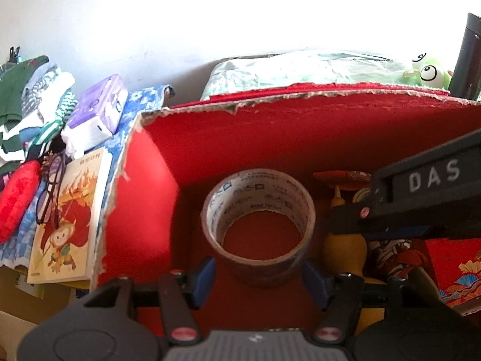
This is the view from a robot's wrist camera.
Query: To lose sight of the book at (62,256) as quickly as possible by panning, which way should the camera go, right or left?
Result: right
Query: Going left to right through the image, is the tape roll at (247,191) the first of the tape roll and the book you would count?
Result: no
